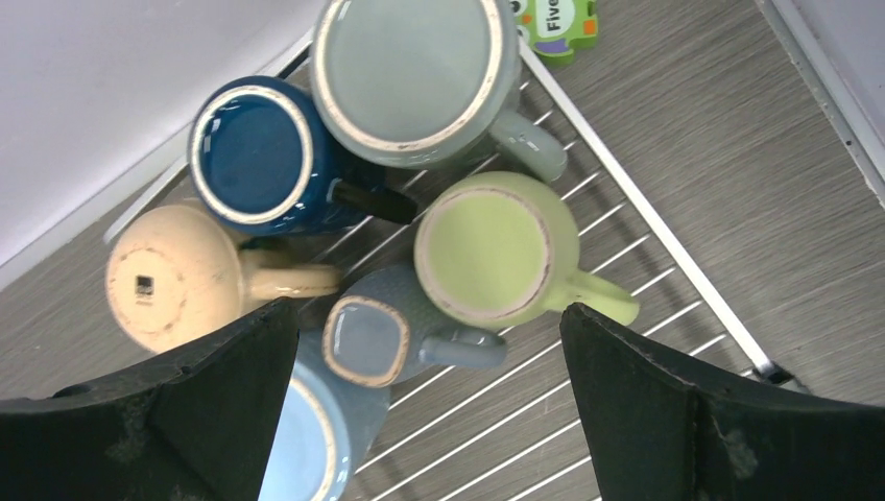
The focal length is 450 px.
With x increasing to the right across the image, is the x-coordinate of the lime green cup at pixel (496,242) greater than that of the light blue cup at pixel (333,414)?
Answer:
yes
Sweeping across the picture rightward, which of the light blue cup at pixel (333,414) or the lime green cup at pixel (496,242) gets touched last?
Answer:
the lime green cup
